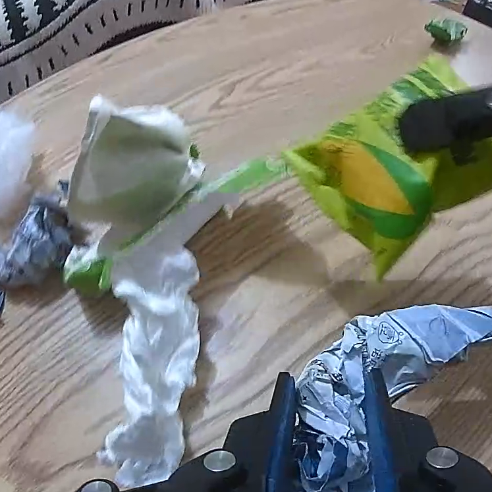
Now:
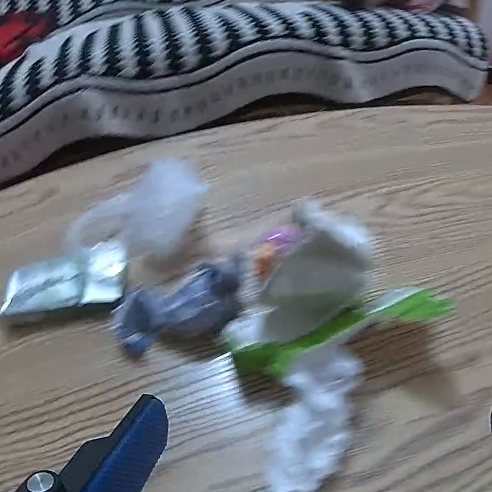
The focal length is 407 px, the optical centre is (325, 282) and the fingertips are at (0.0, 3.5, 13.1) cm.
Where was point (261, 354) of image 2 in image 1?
[90, 274]
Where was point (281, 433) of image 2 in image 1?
[123, 353]
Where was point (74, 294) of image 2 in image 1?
out of view
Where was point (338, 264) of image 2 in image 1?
[144, 152]
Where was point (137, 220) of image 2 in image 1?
out of view
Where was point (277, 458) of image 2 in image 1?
[129, 383]
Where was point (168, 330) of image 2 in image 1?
[15, 281]
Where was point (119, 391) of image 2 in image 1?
out of view
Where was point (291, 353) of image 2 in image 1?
[110, 262]
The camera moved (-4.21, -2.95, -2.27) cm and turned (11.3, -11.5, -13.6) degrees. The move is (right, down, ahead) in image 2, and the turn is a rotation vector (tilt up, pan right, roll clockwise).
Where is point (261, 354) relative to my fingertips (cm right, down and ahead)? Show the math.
Same point in image 1: (90, 274)
Lens distortion: too large to triangulate
Depth ≈ 21.9 cm
Right of the camera = (x - centre x) × depth / focal length = (261 - 325) × 21.9 / 407 = -3.4 cm
Down from the camera = (y - centre y) × depth / focal length = (354 - 282) × 21.9 / 407 = 3.9 cm
Offset = (right, down, depth) - fingertips = (-3.4, 3.9, 21.9) - (0.0, 3.5, 13.1) = (-3.4, 0.4, 8.8) cm
Is that point where the fingertips would close? no
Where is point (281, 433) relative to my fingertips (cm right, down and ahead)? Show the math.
Same point in image 1: (123, 353)
Lens distortion: too large to triangulate
Depth ≈ 19.9 cm
Right of the camera ≈ -2.3 cm
Down from the camera ≈ 7.8 cm
Offset = (right, down, depth) - fingertips = (-2.3, 7.8, 19.9) - (0.0, 3.5, 13.1) = (-2.3, 4.3, 6.8) cm
Is that point where the fingertips would close? no
